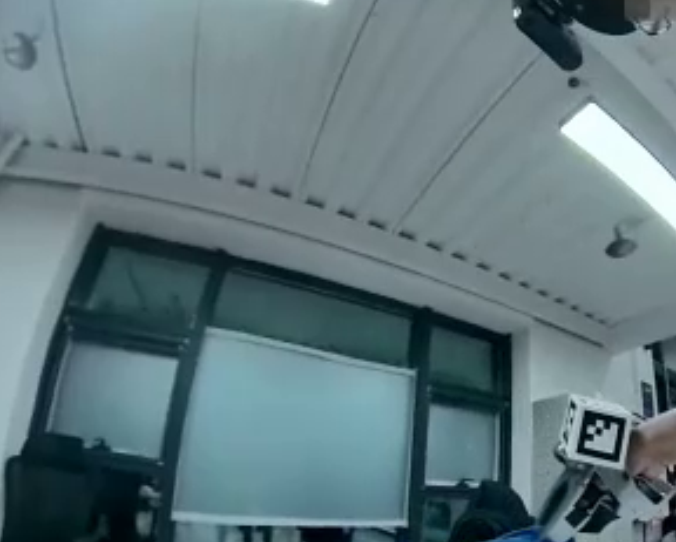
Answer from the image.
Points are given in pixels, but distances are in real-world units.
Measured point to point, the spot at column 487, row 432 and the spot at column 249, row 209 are 2.60 metres apart.
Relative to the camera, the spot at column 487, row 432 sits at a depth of 2.66 metres.
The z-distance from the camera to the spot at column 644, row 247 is 2.17 metres.
